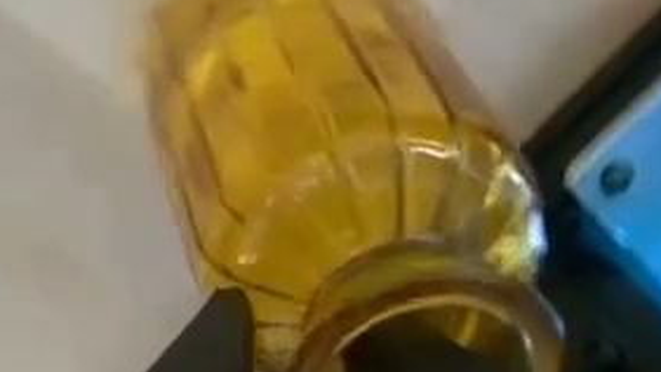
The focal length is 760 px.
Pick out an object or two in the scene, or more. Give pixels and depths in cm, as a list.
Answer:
- yellow ribbed vase (325, 187): 10.8 cm

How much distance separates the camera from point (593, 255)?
0.669 feet

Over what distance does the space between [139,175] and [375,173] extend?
98mm

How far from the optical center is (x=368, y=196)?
0.108m

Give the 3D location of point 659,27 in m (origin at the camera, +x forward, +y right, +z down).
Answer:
(0.208, 0.082, -0.040)

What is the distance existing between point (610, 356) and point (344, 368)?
9.6 cm

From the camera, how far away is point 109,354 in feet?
0.692

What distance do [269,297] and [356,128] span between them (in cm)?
2.7

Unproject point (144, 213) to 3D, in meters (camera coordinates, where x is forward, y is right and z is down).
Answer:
(0.195, -0.049, 0.007)

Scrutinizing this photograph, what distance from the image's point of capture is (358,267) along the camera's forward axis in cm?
9.8

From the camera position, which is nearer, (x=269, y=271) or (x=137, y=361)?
(x=269, y=271)

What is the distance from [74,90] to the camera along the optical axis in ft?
0.578

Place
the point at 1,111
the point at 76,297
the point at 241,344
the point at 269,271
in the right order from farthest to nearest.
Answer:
the point at 76,297, the point at 1,111, the point at 269,271, the point at 241,344

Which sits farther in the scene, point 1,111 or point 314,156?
point 1,111

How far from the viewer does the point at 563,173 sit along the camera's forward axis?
20.1cm

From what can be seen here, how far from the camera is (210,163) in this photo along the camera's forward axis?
0.125 metres

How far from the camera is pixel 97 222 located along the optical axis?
0.192 meters

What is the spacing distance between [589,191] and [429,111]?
0.320ft
